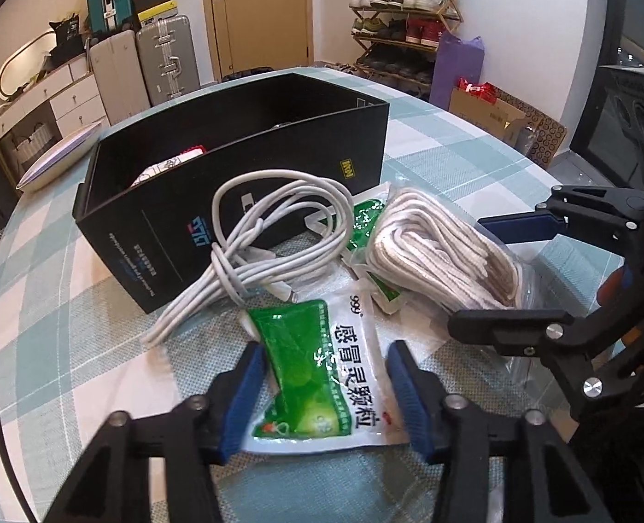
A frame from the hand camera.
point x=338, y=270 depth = 6 in
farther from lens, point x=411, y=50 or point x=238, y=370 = point x=411, y=50
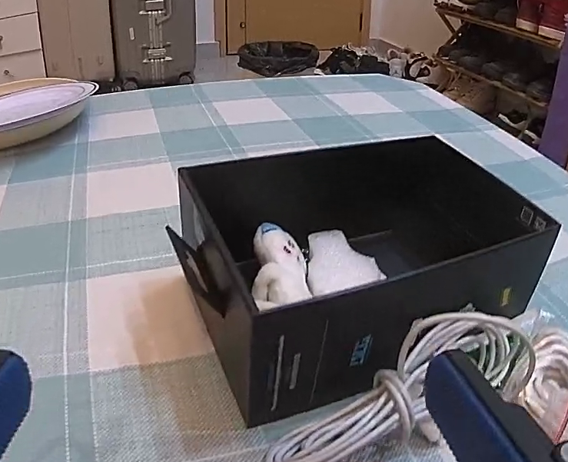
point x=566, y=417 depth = 6 in
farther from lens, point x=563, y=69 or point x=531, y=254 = point x=563, y=69
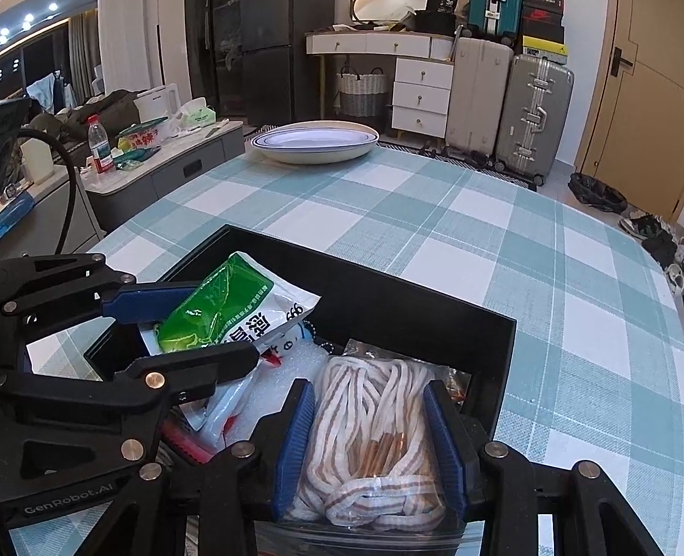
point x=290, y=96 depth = 79 in
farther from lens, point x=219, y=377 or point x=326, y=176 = point x=326, y=176
